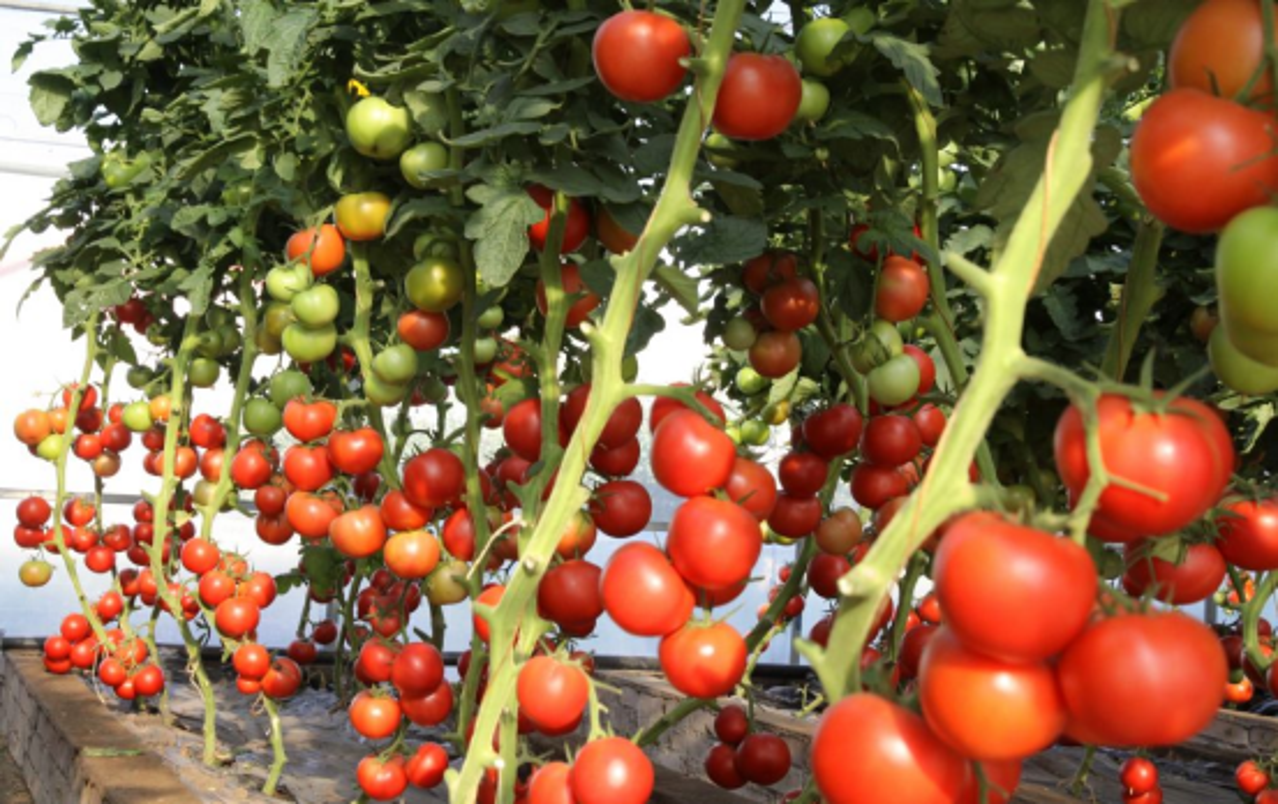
I'm trying to figure out if the large red tomato near (1145, 463) or the green leaf near (722, 241) is closer to the camera. Which? -> the large red tomato
Calculate the distance from the green leaf near (722, 241) to the thick green stem near (366, 356). [m] -> around 0.62 m
Is the breadth of the thick green stem near (366, 356) smaller than 0.03 m? (yes/no) -> yes
how wide is the large red tomato near (1145, 463), more than 0.03 m? (yes/no) -> yes
Tell which is farther away: the cluster of tomatoes near (107, 654) or the thick green stem near (366, 356). -> the cluster of tomatoes
